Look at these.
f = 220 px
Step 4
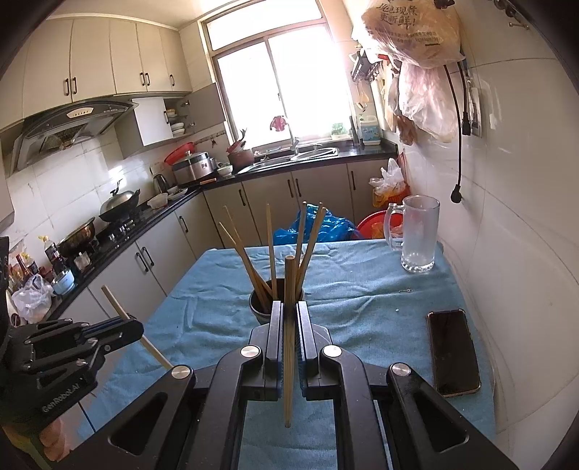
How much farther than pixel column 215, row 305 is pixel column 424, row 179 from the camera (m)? 0.310 meters
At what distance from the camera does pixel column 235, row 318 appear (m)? 0.438 meters
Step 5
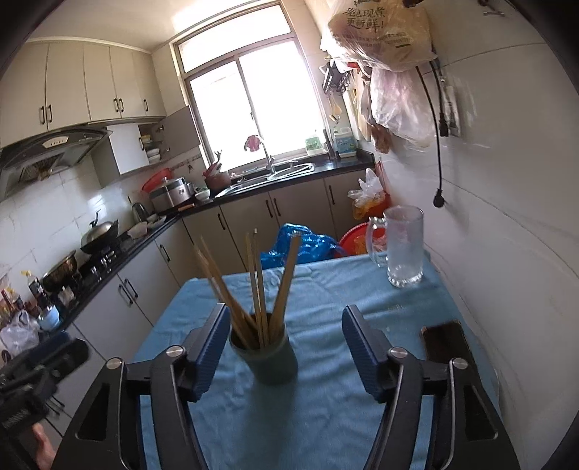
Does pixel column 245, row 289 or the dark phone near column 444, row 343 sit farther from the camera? pixel column 245, row 289
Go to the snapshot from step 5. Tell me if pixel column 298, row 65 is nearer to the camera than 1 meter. no
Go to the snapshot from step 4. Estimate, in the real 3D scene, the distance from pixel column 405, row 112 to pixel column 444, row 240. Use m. 0.469 meters
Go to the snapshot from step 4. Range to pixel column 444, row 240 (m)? 0.655 meters
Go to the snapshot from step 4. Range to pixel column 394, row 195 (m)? 1.075 meters
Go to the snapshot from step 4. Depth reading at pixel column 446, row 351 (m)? 0.249 meters
